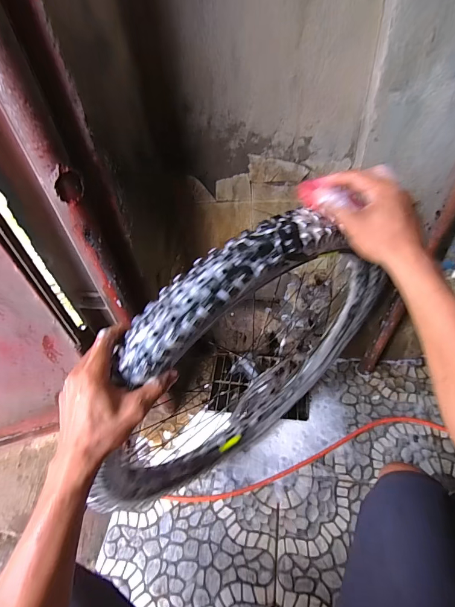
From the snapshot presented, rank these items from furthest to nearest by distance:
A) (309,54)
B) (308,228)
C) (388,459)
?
(388,459)
(309,54)
(308,228)

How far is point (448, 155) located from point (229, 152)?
406mm

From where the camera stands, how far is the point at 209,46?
22.71 inches

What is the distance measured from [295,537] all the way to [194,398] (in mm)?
430

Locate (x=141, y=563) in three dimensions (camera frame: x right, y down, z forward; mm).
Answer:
(-191, 577, 746)

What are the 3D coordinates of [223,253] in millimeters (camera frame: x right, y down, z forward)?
(-4, -57, 382)

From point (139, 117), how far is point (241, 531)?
35.66 inches

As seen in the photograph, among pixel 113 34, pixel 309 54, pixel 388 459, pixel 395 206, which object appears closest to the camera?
pixel 395 206

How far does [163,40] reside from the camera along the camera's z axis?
0.579m

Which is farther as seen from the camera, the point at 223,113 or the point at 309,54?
the point at 223,113

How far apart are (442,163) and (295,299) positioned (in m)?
0.457

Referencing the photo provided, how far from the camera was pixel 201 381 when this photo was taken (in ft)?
3.476

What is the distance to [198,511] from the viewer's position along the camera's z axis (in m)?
0.808

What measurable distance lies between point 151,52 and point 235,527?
99.2cm

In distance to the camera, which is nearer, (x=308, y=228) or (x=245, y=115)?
(x=308, y=228)

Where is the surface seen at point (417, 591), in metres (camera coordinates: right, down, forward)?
(0.252, 0.382, 0.446)

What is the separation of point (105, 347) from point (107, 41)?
48.3cm

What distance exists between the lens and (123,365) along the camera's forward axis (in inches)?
14.43

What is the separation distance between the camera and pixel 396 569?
1.571 feet

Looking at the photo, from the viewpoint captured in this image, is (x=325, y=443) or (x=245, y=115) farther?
(x=325, y=443)

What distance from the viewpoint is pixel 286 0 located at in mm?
522

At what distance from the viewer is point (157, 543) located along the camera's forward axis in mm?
771

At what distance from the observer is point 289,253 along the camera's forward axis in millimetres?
394
